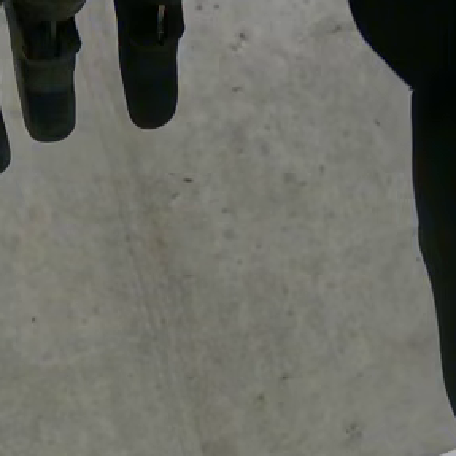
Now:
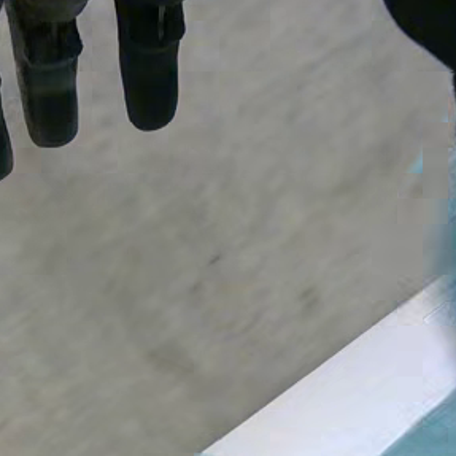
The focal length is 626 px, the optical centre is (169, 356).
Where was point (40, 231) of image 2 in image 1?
[146, 314]
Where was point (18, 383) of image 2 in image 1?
[88, 439]
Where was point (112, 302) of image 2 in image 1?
[187, 391]
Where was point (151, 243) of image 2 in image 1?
[235, 349]
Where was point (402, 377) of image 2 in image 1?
out of view
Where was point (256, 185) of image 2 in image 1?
[339, 321]
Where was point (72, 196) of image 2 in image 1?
[181, 291]
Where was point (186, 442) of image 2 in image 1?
out of view
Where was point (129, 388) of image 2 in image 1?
out of view
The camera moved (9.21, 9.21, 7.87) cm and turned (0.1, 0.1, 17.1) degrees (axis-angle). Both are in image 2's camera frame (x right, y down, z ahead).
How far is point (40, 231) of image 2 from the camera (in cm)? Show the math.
In image 1: (146, 314)
Lens distortion: small
Without the rotation = (146, 314) rotated by (-0.1, -0.1, -17.1) degrees = (134, 324)
Parallax in x = 134 - 40 = 94 px
Pixels from centre = 134 - 169 = -35 px
Depth = (focal length · move right - pixels from centre · move ahead) / parallax = (626 · 9.21 - (-35) · 7.87) / 94 = (5765.46 - (-275.45)) / 94 = 6040.91 / 94 = 64.3 cm
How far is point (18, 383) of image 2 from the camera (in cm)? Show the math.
In image 1: (88, 439)
Lens distortion: small
Without the rotation = (88, 439) rotated by (-0.1, -0.1, -17.1) degrees = (115, 460)
Parallax in x = 115 - 18 = 97 px
Pixels from centre = 115 - 169 = -54 px
Depth = (focal length · move right - pixels from centre · move ahead) / parallax = (626 · 9.21 - (-54) · 7.87) / 97 = (5765.46 - (-424.98)) / 97 = 6190.44 / 97 = 63.8 cm
